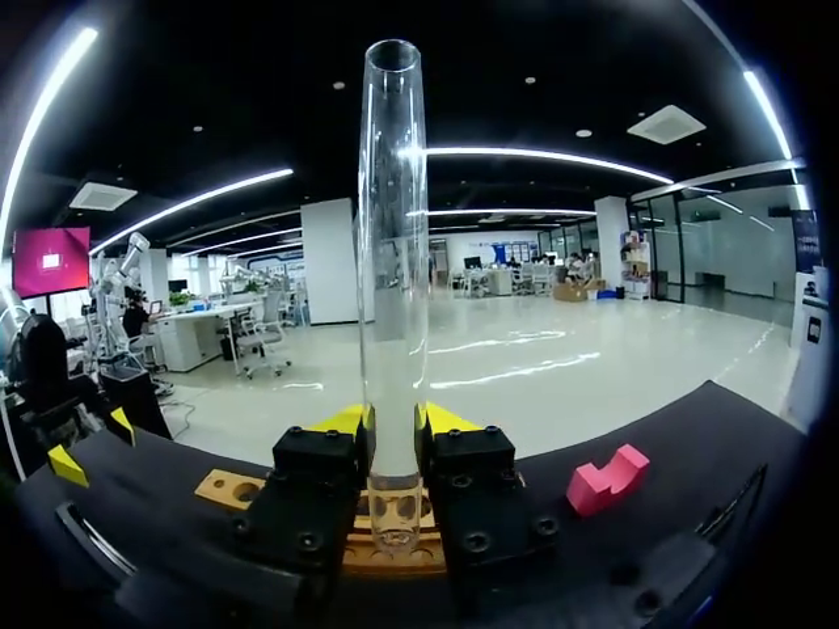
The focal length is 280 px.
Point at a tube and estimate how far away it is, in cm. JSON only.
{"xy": [391, 241], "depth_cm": 8.1}
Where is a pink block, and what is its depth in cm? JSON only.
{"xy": [595, 488], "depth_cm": 15.5}
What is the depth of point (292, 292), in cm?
512.1
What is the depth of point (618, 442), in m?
0.242
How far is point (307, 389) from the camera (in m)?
2.338
